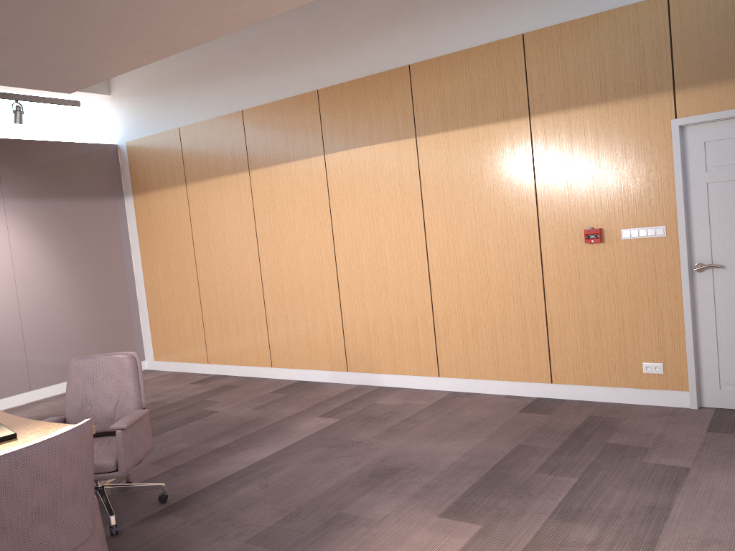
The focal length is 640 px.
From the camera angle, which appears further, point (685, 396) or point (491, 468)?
point (685, 396)

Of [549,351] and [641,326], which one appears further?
[549,351]

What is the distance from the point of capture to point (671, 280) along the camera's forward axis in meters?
4.77

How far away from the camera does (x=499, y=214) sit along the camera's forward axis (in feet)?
18.0

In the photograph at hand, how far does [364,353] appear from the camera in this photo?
6.49 meters

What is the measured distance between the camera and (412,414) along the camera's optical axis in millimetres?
5373

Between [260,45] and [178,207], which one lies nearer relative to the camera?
[260,45]

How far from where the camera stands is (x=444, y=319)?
19.4ft

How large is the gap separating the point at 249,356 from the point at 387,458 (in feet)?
11.2

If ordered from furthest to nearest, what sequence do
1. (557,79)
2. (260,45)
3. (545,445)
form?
(260,45) > (557,79) > (545,445)

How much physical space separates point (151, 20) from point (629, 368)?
4.31m

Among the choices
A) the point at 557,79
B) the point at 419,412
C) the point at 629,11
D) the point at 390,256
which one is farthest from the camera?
the point at 390,256

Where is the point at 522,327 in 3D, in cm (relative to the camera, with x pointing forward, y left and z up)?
(548, -134, -45)

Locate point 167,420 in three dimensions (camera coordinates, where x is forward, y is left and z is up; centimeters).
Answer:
(599, 188, -136)

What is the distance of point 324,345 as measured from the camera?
22.3 feet

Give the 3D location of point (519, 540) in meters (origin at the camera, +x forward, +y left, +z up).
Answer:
(3.12, -0.74, -1.30)

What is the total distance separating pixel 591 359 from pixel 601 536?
2282 millimetres

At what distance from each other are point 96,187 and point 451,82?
16.3 ft

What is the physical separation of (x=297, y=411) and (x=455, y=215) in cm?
229

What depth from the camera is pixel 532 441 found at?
4.45 metres

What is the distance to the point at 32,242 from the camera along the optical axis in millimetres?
7466

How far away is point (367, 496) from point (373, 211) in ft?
10.2

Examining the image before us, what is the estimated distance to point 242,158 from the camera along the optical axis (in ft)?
23.4
